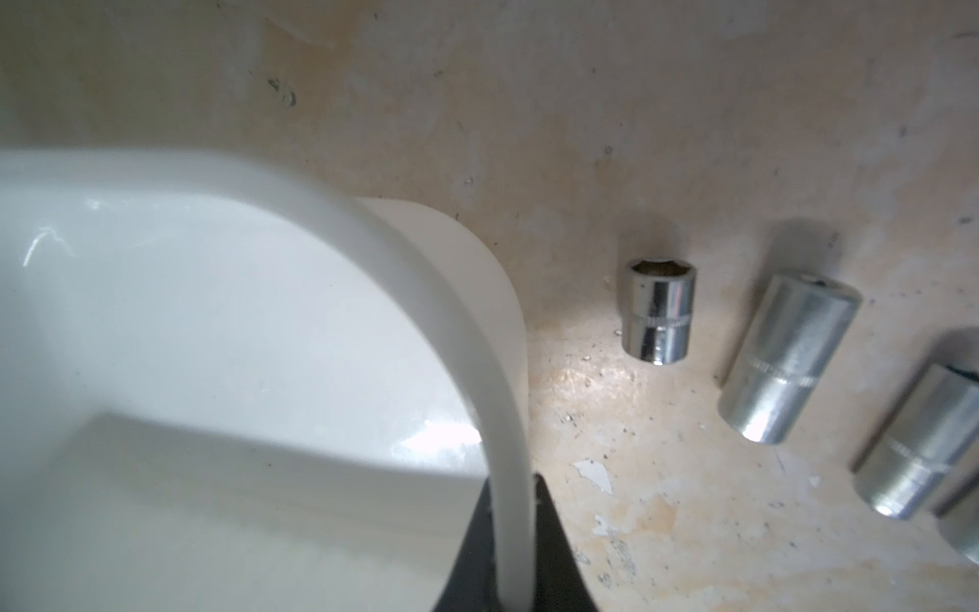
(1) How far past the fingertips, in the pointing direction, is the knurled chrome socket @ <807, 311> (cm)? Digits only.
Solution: 1.7
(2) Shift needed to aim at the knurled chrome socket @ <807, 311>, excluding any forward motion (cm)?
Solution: right: 7.9; up: 4.5
